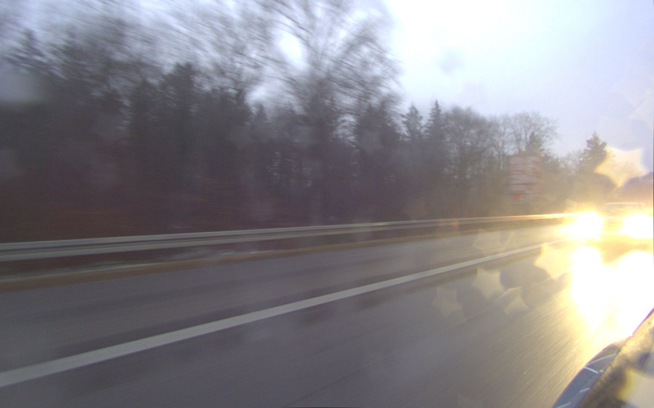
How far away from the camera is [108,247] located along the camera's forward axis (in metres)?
7.00

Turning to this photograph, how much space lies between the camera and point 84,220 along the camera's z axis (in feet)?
34.8

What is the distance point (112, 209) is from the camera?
1134 cm

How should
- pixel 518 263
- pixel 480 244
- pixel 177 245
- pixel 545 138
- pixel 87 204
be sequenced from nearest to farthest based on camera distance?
pixel 177 245
pixel 518 263
pixel 87 204
pixel 480 244
pixel 545 138

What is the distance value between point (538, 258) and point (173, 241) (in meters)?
9.61

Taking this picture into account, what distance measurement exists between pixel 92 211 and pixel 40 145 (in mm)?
28843

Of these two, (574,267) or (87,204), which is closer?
(574,267)

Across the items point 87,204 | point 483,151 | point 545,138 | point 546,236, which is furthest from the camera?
point 545,138

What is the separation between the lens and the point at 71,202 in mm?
10512

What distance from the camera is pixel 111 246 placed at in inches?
276

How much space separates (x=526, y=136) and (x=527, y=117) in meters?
4.03

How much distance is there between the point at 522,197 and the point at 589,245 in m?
17.3

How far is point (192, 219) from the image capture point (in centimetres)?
1221

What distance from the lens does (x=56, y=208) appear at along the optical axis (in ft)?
33.2

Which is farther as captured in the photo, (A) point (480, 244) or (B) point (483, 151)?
(B) point (483, 151)

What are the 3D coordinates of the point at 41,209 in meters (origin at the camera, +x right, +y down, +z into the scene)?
(-8.44, 0.27, 10.13)

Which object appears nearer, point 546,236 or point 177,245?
point 177,245

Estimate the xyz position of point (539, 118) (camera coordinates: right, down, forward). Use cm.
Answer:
(4401, -1594, 6880)

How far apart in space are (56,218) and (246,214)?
6629 mm

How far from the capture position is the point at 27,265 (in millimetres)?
9360

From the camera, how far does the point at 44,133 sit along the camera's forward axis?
3220cm

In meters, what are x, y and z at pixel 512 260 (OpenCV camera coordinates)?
(5.03, 1.53, 8.95)

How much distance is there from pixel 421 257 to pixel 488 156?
40812 millimetres
